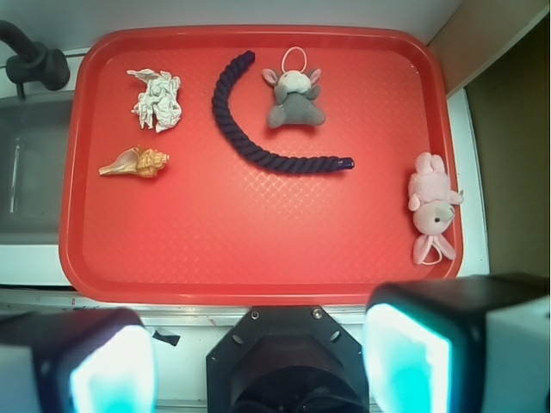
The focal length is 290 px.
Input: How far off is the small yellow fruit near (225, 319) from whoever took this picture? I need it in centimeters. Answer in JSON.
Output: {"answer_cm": null}
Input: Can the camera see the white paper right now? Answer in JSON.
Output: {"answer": true}
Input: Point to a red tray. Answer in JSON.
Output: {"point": [258, 258]}
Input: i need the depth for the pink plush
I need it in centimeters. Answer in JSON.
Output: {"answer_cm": 29.0}
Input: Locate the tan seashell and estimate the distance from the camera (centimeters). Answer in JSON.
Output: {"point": [135, 162], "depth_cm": 28.6}
